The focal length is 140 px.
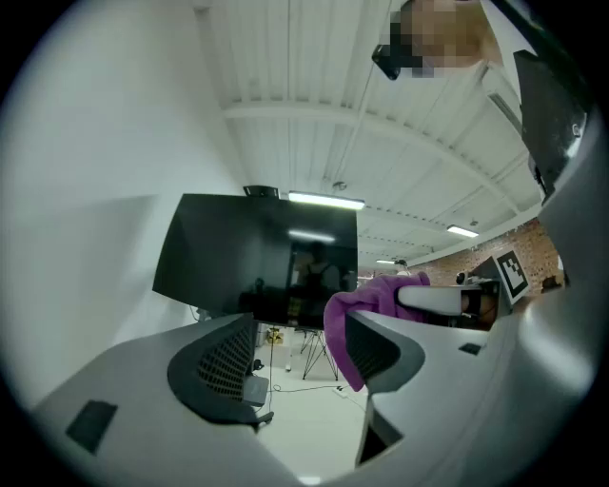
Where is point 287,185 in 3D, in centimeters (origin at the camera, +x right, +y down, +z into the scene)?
(-29.9, -100.2, 246.2)

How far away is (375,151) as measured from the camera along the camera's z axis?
5.199 feet

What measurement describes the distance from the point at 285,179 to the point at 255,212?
173.6 centimetres

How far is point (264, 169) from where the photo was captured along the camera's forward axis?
2.12 metres

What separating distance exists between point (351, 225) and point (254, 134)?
173.4cm

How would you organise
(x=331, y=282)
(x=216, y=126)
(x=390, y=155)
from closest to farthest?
(x=331, y=282), (x=216, y=126), (x=390, y=155)

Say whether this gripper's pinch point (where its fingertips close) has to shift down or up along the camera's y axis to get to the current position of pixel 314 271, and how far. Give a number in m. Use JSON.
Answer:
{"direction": "down", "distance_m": 0.100}

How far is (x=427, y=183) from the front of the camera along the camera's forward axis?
72.44 inches

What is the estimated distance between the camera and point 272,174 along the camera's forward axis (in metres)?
2.21

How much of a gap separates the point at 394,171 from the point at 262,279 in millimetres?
2289

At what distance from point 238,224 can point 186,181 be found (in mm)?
683

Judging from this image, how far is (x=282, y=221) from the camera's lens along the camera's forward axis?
79.4cm

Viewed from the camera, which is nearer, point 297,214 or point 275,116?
point 297,214

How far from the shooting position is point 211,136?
105.1cm

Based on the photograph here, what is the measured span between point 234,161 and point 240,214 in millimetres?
1269

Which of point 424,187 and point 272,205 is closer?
point 272,205

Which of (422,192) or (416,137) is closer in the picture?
(416,137)

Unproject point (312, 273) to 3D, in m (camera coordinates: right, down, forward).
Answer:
(0.041, 0.162, 0.719)

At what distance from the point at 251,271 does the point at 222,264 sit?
7.07 inches

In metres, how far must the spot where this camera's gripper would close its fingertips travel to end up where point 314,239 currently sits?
0.67

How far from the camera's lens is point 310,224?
31.16 inches

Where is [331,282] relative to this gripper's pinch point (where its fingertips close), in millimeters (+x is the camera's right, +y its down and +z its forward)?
(130, 157, 598)

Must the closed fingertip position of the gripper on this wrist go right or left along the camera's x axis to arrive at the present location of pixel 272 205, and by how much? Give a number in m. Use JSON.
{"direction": "left", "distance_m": 0.196}

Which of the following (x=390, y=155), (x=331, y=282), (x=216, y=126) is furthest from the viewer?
(x=390, y=155)

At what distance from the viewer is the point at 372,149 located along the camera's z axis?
1.57 meters

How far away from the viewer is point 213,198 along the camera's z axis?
833mm

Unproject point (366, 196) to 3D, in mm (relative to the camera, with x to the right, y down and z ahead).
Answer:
(1140, -833, 2444)
